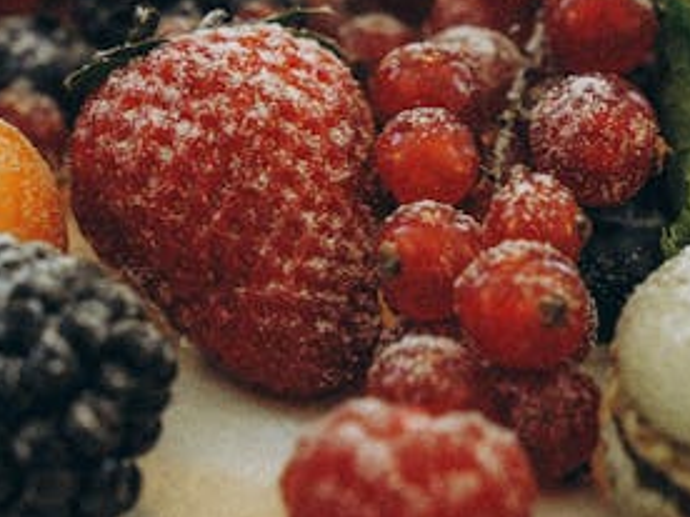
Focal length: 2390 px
The strawberry at (241, 198) is how far from the blackberry at (1, 375)?
=> 0.031 meters
Say which is more distant from the camera: the point at (618, 1) or the blackberry at (1, 375).
=> the point at (618, 1)
So how far away from us is the strawberry at (241, 198) in this picture?
=> 0.209 meters
how about the point at (261, 68), is it farther than 0.11 meters from the camera
Return a boolean.
=> true
What distance separates the point at (243, 470) from the camera?
=> 0.205 meters
Give me the depth of the point at (111, 238).
=> 0.216 meters
I want to know how far the point at (261, 68) is from the point at (618, 1).
=> 0.033 meters
